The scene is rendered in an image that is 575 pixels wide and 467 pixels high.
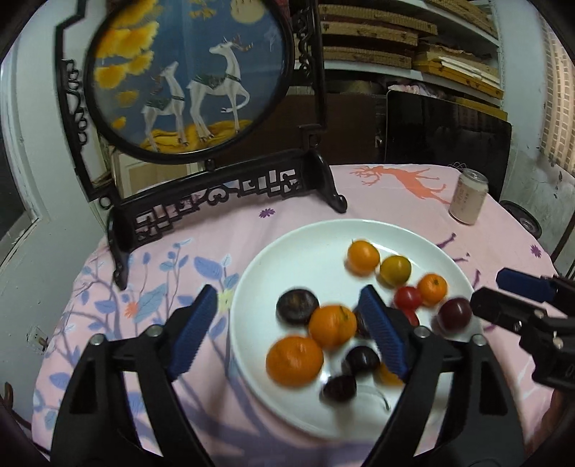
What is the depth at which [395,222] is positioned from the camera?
1.074 ft

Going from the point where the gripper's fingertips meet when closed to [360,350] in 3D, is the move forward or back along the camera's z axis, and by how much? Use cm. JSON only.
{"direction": "forward", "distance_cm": 1.9}

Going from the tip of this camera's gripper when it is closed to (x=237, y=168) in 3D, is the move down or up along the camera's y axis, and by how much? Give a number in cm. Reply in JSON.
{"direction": "up", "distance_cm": 12.5}

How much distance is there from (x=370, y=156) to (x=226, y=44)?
0.954m

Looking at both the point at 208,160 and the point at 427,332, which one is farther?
the point at 208,160

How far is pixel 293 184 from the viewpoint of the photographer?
0.391 m

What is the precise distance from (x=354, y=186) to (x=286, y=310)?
1.039ft

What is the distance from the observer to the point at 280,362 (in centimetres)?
14.0

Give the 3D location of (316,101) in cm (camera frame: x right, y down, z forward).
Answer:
(4.8, -20.8, 32.0)

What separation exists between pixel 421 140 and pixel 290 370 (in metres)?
1.134

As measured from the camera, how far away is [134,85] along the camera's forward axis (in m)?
0.187

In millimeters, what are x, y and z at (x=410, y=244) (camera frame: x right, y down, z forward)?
(158, 21, 253)

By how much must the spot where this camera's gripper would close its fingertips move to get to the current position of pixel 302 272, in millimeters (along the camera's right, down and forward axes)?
(17, 17, 119)

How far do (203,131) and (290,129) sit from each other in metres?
0.784

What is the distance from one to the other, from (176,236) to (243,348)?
23.6 cm

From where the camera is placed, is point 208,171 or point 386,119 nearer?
point 208,171

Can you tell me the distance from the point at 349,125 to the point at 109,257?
104.1 centimetres

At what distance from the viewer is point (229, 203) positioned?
393mm

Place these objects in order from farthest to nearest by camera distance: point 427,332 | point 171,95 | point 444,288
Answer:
point 171,95 → point 444,288 → point 427,332

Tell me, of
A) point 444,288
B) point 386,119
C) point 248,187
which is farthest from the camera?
point 386,119

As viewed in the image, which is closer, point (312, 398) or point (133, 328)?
point (312, 398)

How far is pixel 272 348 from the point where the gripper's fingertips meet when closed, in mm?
62

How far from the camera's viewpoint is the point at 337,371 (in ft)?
0.522

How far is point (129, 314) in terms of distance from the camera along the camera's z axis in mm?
214

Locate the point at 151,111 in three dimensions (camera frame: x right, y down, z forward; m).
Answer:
(-0.177, -0.152, 0.218)

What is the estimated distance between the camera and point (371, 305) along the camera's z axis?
0.096m

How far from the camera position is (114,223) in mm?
252
